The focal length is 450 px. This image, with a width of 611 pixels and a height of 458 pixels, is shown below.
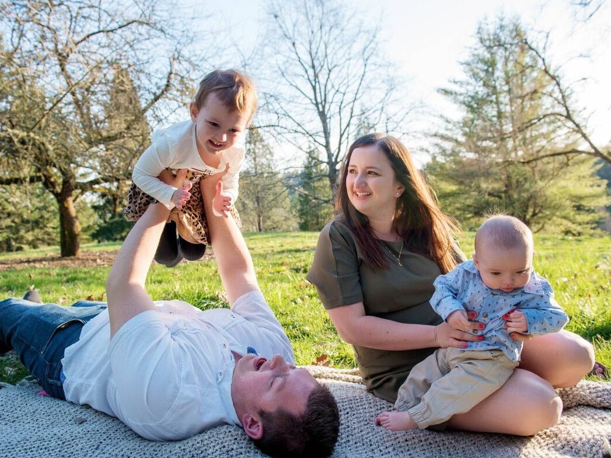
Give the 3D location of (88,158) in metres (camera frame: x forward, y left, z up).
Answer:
(9.87, 4.81, 1.56)

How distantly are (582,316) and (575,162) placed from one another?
26582mm

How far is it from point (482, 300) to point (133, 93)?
9.46m

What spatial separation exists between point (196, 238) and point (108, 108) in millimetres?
7528

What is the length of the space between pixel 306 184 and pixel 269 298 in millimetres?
11894

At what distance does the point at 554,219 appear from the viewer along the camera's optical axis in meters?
27.0

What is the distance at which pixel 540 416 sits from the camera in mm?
2206

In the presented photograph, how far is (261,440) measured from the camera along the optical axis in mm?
2062

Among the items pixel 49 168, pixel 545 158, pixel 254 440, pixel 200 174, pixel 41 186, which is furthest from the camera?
pixel 545 158

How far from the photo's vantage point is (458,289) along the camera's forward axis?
2.31 meters

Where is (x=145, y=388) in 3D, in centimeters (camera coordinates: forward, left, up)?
(208, 75, -75)

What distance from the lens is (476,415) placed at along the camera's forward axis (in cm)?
227

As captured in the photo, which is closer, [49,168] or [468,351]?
[468,351]

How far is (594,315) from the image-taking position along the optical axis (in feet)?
14.0

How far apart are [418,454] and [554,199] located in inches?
1099

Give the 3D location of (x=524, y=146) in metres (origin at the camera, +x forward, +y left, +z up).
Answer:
(24.46, -11.61, 4.40)

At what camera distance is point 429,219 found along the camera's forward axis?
9.44ft

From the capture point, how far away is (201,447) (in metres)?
2.04

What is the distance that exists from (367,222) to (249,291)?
978 mm

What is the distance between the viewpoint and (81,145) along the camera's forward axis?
9562mm

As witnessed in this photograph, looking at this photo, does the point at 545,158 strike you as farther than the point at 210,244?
Yes

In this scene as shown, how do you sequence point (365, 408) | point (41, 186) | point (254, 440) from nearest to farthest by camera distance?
point (254, 440), point (365, 408), point (41, 186)

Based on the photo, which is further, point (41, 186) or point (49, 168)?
point (41, 186)
